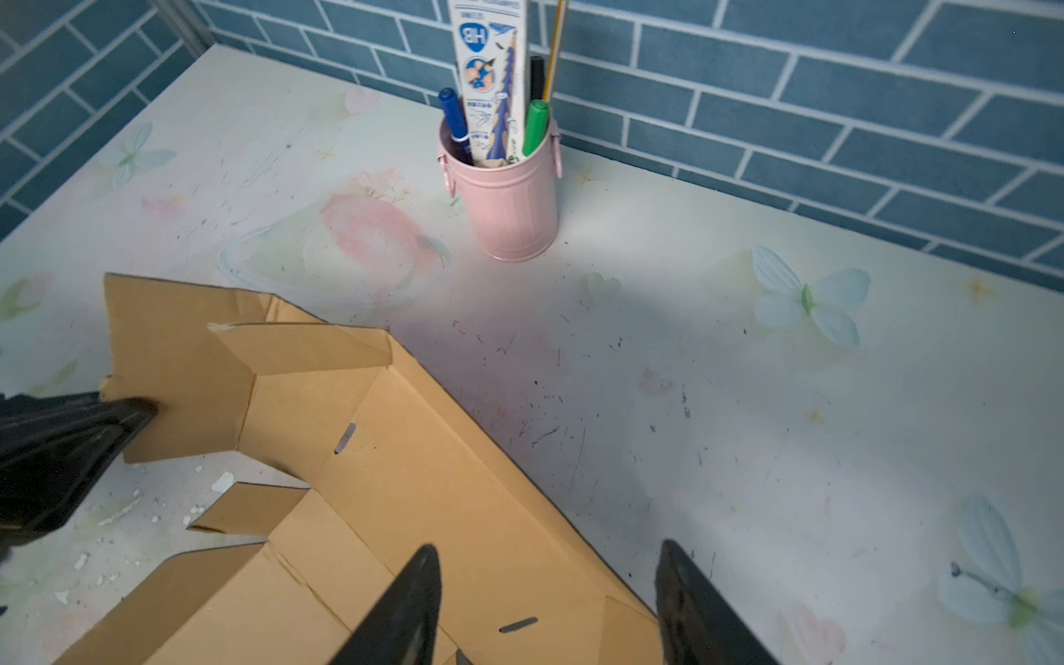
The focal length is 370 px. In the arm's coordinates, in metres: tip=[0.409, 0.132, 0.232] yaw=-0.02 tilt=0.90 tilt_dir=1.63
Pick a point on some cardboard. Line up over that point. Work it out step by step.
Cardboard: pixel (403, 489)
Spot straight below the gripper: (554, 548)
Offset right in the picture ≈ -0.087 m
Offset up in the picture ≈ 0.027 m
Picture right, in the arm's axes = (cos(yaw), sin(yaw)) = (cos(-0.02), sin(-0.02)) = (1.000, -0.020)
Picture up, in the arm's axes = (-sin(yaw), cos(yaw)) = (0.020, 1.000)
Move = offset right × picture right + offset up × picture up = -0.087 × (1.000, -0.020) + 0.027 × (0.020, 1.000) = (-0.086, 0.029) m
Goal = tip + move = (0.409, 0.132) + (-0.086, 0.029) = (0.323, 0.161) m
Length of the move = √((-0.086)² + 0.029²) = 0.091 m
Lined up to begin with (within 0.02 m)? 0.091 ≥ 0.02, so no
